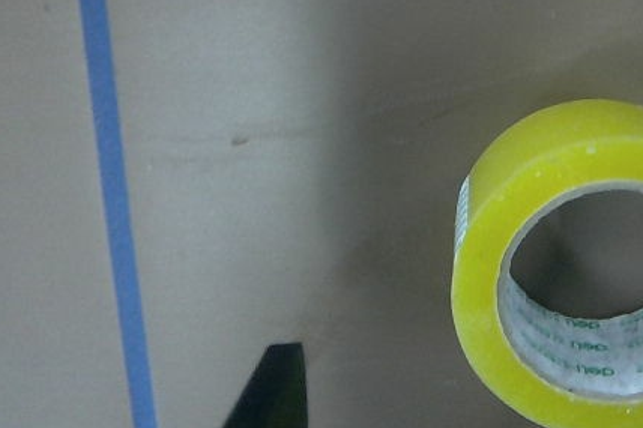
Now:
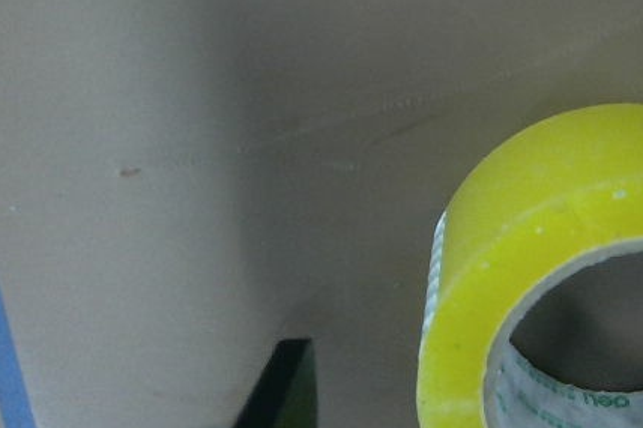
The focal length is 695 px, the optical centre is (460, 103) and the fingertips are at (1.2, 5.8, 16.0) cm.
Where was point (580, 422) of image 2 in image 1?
[563, 335]
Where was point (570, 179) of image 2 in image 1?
[558, 141]
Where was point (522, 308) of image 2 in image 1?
[525, 229]
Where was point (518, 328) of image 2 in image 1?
[521, 248]
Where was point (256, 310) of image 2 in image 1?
[324, 249]
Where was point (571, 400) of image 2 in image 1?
[557, 321]
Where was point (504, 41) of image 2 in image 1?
[514, 53]
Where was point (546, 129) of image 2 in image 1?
[542, 113]
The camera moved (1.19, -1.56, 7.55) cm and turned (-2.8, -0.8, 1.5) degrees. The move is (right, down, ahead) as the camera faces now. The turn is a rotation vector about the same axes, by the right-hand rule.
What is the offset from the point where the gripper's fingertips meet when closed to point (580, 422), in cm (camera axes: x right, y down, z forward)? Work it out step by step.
Match in image 1: (563, 335)
Lens distortion: small
Corrected for the turn = (563, 335) rotated by (2.8, 0.8, -1.5) degrees = (577, 295)
Shift in y = 295 - 422 = -127 px
Pixels from centre = 295 - 103 = 192 px
Depth = (focal length × move down - pixels from centre × move ahead) / shift = (695 × (-1.56) - 192 × 7.55) / (-127) = (-1084.2 - 1449.6) / (-127) = -2533.8 / (-127) = 20.0 cm
Right of the camera = (x - centre x) × depth / focal length = (580 - 460) × 20.0 / 695 = 3.5 cm
Down from the camera = (y - centre y) × depth / focal length = (422 - 103) × 20.0 / 695 = 9.2 cm
Offset = (right, down, depth) - fingertips = (3.5, 9.2, 20.0) - (1.2, 5.8, 16.0) = (2.3, 3.4, 4.0) cm
Between the fingers? no
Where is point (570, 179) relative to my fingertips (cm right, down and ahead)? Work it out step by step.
Match in image 1: (558, 141)
Lens distortion: small
Corrected for the turn = (558, 141) rotated by (2.8, 0.8, -1.5) degrees = (568, 104)
Shift in y = 104 - 179 = -75 px
Pixels from centre = 104 - 103 = 1 px
Depth = (focal length × move down - pixels from centre × move ahead) / shift = (695 × (-1.56) - 1 × 7.55) / (-75) = (-1084.2 - 7.55) / (-75) = -1091.75 / (-75) = 14.6 cm
Right of the camera = (x - centre x) × depth / focal length = (570 - 460) × 14.6 / 695 = 2.3 cm
Down from the camera = (y - centre y) × depth / focal length = (179 - 103) × 14.6 / 695 = 1.6 cm
Offset = (right, down, depth) - fingertips = (2.3, 1.6, 14.6) - (1.2, 5.8, 16.0) = (1.1, -4.2, -1.4) cm
Between the fingers? no
